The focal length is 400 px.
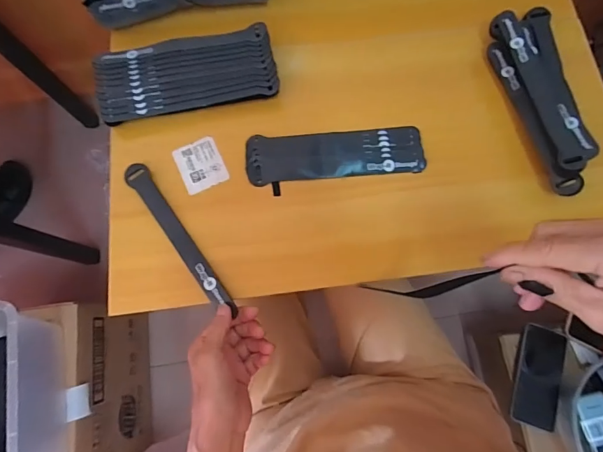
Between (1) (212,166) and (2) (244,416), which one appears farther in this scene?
(1) (212,166)

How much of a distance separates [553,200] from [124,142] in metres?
0.485

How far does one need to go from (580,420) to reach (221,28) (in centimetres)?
81.1

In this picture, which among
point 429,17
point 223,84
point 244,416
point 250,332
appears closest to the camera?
point 244,416

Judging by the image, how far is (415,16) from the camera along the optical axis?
0.506 metres

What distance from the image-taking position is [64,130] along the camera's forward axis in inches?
37.40

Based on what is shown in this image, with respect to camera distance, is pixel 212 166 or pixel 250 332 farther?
pixel 212 166

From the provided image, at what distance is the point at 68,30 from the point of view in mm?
777

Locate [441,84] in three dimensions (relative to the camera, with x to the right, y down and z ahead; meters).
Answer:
(0.173, -0.175, 0.479)

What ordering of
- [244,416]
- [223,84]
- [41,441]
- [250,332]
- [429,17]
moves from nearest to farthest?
1. [244,416]
2. [250,332]
3. [223,84]
4. [429,17]
5. [41,441]

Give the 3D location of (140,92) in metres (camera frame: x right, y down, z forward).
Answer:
(-0.183, -0.152, 0.447)

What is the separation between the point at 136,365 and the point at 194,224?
526 millimetres

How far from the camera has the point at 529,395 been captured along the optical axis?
0.703 metres

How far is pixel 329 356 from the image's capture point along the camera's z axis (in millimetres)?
585

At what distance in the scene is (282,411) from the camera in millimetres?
461

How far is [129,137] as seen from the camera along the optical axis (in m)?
0.455

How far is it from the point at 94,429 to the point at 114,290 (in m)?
0.364

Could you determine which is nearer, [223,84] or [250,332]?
[250,332]

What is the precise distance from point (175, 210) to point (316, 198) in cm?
15.6

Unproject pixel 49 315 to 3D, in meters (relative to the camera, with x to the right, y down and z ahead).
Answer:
(-0.395, 0.139, 0.643)

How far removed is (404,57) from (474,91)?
96 mm

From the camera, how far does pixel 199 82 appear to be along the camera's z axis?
45.4cm

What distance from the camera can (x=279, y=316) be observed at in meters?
0.496
